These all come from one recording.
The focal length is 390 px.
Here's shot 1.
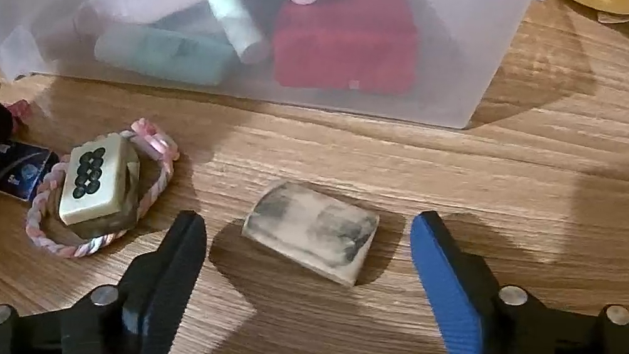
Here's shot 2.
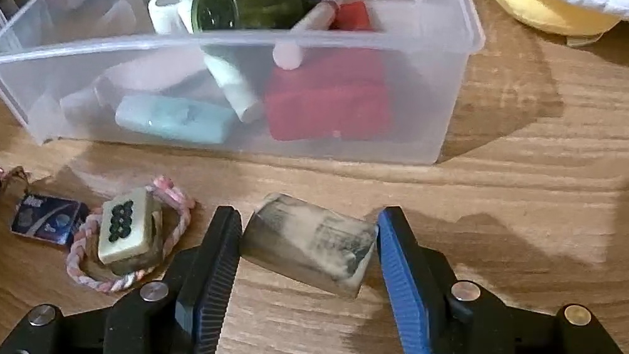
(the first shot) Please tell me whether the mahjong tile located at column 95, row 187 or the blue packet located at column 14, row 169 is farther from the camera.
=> The blue packet is the more distant one.
